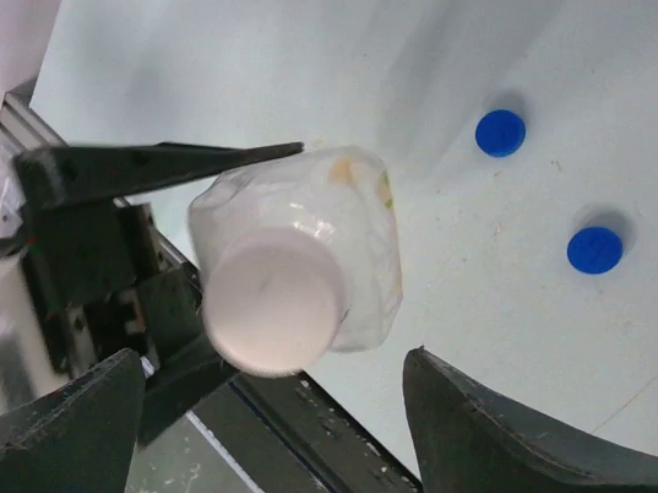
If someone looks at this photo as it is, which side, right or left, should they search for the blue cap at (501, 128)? right
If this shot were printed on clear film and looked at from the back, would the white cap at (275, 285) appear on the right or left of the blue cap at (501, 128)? right
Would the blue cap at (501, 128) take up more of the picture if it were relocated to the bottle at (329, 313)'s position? yes
